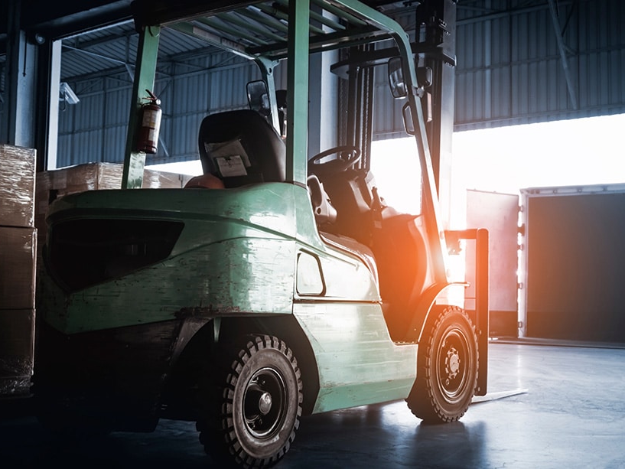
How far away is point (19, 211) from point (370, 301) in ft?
6.95

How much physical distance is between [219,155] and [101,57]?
20.9 meters

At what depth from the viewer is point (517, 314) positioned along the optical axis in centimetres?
1280

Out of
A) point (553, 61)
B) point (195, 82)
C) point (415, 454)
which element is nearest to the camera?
point (415, 454)

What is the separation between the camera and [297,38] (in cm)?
344

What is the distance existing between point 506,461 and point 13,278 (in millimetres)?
2876

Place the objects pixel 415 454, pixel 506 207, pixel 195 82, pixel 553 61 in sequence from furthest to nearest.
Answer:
pixel 195 82
pixel 553 61
pixel 506 207
pixel 415 454

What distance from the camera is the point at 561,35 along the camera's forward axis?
51.9ft

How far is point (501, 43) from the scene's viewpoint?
17595 mm

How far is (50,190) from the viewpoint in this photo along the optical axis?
614cm

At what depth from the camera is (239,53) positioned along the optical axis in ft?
15.9

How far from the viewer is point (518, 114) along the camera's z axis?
17433 millimetres

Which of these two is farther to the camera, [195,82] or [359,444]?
[195,82]

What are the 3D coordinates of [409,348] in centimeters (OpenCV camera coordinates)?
(54, 63, 425)

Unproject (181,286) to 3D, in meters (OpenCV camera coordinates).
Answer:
(-0.52, 0.21, 3.07)

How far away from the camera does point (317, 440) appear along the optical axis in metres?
4.11

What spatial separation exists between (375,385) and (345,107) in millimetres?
2672

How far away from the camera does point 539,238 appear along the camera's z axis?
1318 centimetres

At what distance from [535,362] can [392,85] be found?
18.4 ft

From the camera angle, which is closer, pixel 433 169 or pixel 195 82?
pixel 433 169

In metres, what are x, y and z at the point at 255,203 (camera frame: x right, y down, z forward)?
(-0.23, -0.13, 3.17)

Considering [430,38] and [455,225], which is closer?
[430,38]

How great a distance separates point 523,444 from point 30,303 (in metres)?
2.89
